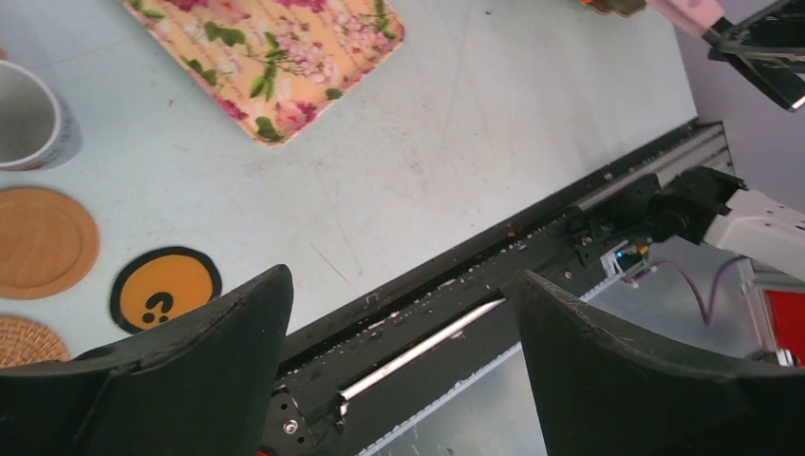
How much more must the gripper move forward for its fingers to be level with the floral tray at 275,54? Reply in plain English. That'd be 31.3 centimeters.
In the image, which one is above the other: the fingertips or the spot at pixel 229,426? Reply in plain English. The fingertips appear above the spot at pixel 229,426 in the image.
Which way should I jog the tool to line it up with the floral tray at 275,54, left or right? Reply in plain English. Should be left.
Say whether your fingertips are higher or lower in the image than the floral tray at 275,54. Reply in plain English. In the image, the fingertips appear lower than the floral tray at 275,54.
